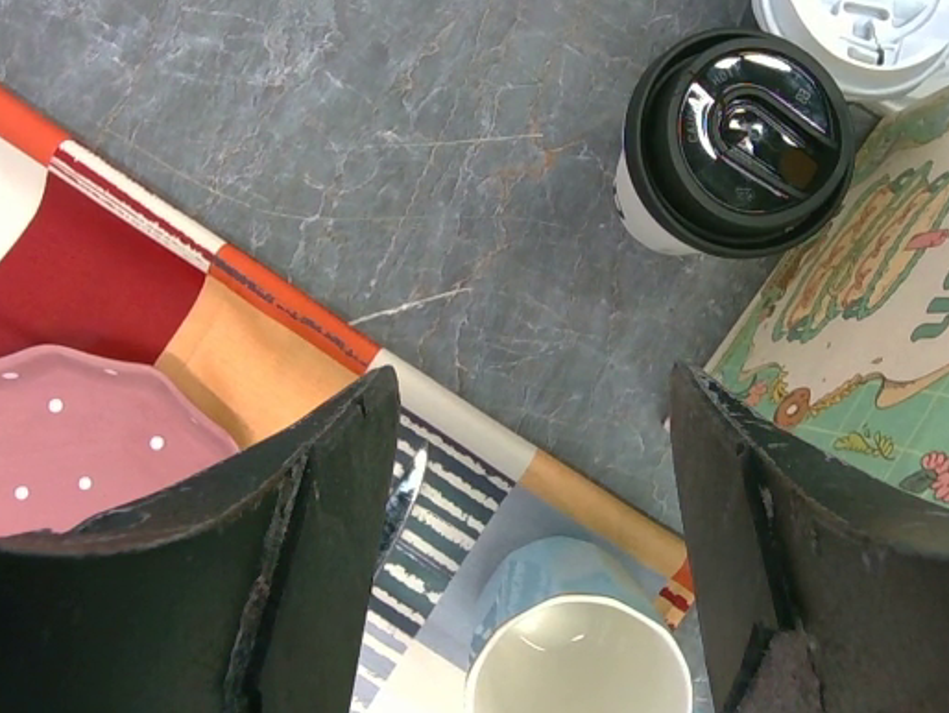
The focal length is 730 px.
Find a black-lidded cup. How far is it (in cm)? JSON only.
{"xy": [737, 157], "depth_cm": 26.4}
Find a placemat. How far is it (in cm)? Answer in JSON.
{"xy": [60, 252], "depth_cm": 35.8}
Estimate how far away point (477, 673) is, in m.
0.254
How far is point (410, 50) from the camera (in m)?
0.381
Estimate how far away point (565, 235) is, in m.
0.381
